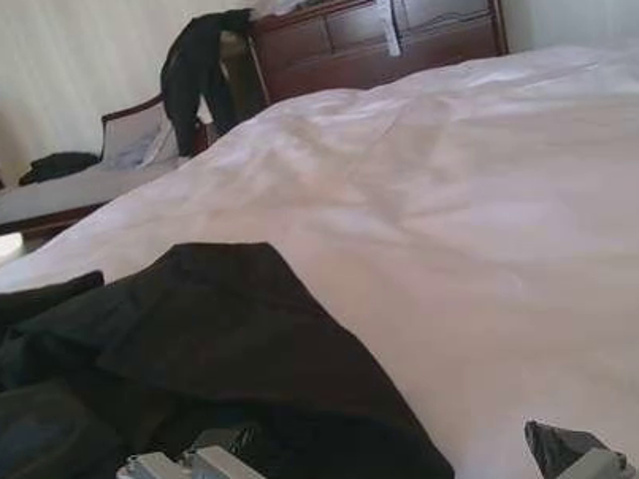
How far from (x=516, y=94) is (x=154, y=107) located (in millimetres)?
3125

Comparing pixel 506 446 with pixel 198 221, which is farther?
pixel 198 221

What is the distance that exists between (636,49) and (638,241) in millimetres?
841

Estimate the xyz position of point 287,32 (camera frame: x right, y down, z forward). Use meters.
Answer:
(-0.140, -0.946, 2.961)

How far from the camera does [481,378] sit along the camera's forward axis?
275 millimetres

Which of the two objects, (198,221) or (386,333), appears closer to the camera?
(386,333)

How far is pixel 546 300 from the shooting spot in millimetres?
325

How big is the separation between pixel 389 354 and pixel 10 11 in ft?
13.781

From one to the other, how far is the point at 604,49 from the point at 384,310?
3.174 feet

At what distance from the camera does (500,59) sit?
51.15 inches

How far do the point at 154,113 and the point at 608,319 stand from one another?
364.1 cm

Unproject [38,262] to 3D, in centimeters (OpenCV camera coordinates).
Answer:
(-29.4, 2.6, 67.2)

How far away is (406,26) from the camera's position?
279.3 cm

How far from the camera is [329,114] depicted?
4.159 ft

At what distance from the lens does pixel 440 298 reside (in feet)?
1.195

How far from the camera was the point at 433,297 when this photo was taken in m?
0.368

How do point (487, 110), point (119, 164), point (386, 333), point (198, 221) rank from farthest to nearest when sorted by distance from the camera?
point (119, 164) → point (487, 110) → point (198, 221) → point (386, 333)

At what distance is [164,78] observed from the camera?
2.939 m

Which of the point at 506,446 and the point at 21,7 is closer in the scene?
the point at 506,446

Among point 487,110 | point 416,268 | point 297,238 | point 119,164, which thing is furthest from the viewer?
point 119,164

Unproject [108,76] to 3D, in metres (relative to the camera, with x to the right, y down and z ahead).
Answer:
(-1.231, -0.946, 3.825)

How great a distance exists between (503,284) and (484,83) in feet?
2.767

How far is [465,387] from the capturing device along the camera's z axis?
271mm
